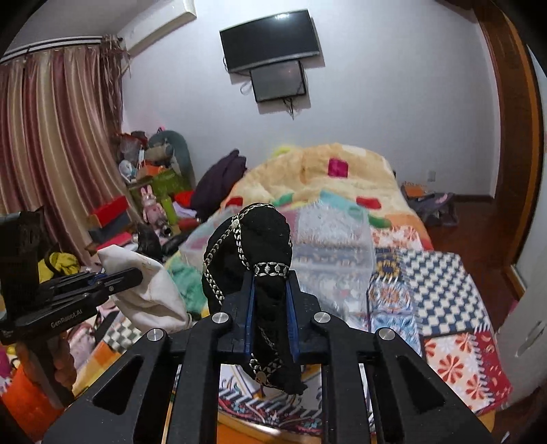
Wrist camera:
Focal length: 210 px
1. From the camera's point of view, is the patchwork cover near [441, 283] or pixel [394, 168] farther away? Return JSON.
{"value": "pixel [394, 168]"}
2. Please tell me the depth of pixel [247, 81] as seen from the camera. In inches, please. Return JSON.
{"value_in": 54.9}
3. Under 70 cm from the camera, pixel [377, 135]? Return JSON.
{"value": false}
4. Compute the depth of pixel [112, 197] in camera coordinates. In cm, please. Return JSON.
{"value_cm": 154.1}
